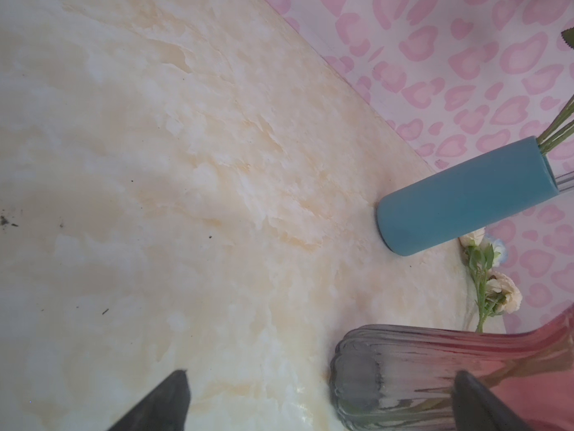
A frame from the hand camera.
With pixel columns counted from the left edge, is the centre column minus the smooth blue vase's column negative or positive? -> negative
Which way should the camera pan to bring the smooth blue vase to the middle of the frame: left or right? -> right
